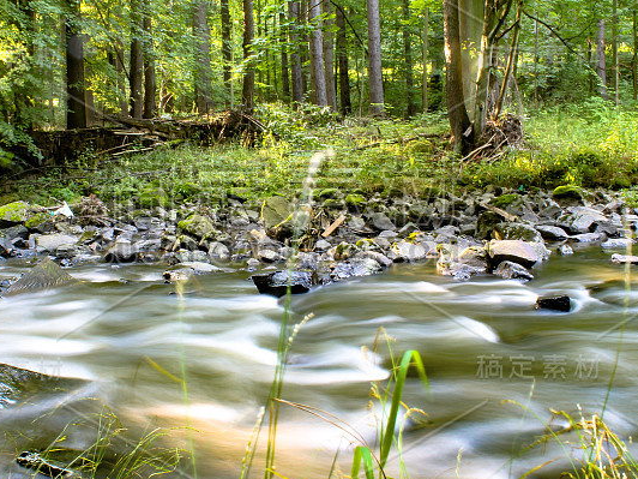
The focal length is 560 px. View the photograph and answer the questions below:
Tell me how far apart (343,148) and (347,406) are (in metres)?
8.71

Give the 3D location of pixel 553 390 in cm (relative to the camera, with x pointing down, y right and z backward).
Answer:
(92, 143, -363)

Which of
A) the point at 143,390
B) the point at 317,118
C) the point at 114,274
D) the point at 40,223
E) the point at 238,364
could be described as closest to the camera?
the point at 143,390

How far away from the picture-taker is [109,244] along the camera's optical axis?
871cm

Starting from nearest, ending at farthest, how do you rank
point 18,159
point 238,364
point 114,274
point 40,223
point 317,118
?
point 238,364 → point 114,274 → point 40,223 → point 18,159 → point 317,118

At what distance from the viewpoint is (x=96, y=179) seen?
1172 centimetres

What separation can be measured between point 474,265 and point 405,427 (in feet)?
13.6

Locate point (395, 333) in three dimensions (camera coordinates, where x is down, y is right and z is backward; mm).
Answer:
(811, 653, -4999)

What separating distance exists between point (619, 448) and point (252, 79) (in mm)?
14401

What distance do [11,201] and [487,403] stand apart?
10.9m

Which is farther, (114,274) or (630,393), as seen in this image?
(114,274)

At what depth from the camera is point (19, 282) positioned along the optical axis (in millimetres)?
6290

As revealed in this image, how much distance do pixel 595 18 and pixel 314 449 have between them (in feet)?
62.8

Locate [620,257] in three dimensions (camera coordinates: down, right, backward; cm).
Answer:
(20, 349, -685)

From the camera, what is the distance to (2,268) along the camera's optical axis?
299 inches

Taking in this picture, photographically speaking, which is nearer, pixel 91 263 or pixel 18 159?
pixel 91 263

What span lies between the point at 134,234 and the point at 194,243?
1.51 m

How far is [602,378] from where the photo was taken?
3.79 meters

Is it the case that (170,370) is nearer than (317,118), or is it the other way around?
(170,370)

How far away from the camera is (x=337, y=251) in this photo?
744 centimetres

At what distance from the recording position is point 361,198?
9.17m

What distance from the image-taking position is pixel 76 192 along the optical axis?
11.4 metres

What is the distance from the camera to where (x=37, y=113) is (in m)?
12.5
